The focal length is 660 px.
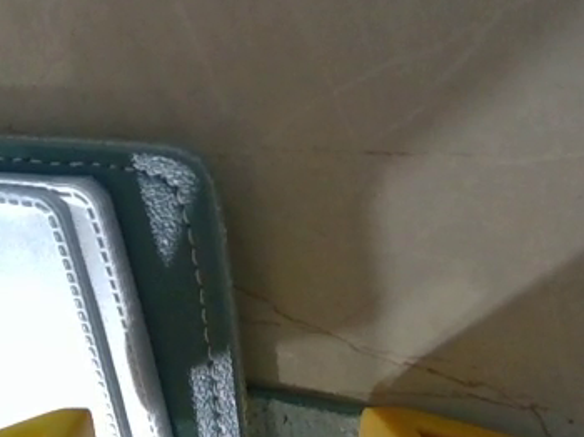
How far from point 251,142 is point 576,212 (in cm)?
3.5

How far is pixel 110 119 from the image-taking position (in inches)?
3.17

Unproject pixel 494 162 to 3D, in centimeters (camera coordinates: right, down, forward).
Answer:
(2.1, -0.6, 7.0)

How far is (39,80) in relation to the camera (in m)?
0.080

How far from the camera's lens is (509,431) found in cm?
8.8

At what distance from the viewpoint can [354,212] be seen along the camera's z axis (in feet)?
0.256

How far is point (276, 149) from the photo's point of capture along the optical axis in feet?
0.251

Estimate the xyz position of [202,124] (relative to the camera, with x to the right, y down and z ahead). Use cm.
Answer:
(-1.1, -1.1, 7.7)

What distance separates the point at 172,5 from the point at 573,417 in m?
0.068

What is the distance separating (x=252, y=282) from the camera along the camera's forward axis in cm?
8.8

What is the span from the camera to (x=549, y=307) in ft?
0.254

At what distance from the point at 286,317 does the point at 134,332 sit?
20 mm

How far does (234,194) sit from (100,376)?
0.108ft

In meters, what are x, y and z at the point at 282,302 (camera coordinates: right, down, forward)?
(-0.001, 0.011, 0.088)

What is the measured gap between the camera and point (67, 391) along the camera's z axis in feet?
0.314

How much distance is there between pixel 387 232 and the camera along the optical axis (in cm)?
7.8

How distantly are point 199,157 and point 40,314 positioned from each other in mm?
32
